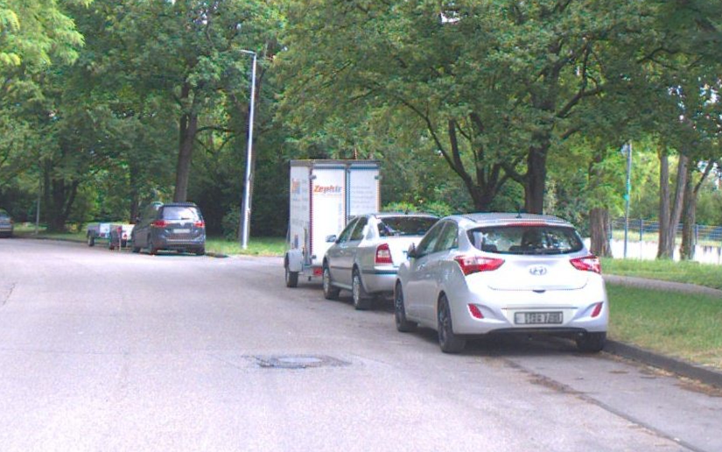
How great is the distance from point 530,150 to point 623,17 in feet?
16.4

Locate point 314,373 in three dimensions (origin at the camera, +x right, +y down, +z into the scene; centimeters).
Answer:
(-44, 132, 1336)

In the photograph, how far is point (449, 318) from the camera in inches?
609

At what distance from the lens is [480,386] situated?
12590 mm

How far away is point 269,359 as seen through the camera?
47.5 ft

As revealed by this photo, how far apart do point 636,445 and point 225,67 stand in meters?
37.0

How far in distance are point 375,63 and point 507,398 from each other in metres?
17.5

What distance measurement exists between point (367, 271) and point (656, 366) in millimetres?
8054

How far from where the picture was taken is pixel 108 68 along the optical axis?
4879 centimetres

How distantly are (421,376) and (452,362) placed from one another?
109cm

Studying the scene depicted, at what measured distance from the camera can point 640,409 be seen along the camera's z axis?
11124 mm

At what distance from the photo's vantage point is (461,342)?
1526cm

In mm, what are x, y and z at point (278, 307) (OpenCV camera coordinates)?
(-1259, 1187, 21554)

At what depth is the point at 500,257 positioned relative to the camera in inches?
590

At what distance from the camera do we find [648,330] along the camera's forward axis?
15722 mm

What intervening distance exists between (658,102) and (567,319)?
15832 millimetres

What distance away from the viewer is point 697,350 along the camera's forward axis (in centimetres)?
1403

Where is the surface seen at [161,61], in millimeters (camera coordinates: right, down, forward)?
(-6826, -5367, 48338)
